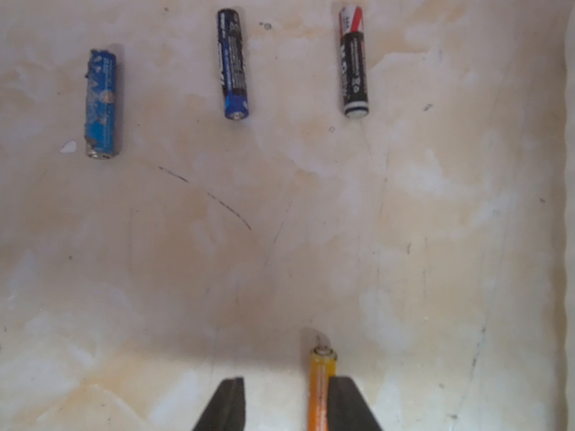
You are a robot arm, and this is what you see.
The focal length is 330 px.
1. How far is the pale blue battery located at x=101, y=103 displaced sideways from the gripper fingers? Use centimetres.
left: 7.6 cm
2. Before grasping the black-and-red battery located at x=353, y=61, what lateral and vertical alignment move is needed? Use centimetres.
right: 2.9 cm and up: 7.6 cm
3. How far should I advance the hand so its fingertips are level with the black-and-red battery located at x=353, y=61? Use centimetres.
8.5 cm
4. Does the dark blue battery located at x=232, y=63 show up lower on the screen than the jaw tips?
no
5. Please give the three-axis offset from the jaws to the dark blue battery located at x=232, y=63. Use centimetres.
left: 2.1 cm, up: 7.5 cm and forward: 8.7 cm
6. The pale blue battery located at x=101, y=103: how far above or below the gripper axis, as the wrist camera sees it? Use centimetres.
up: 6.1 cm
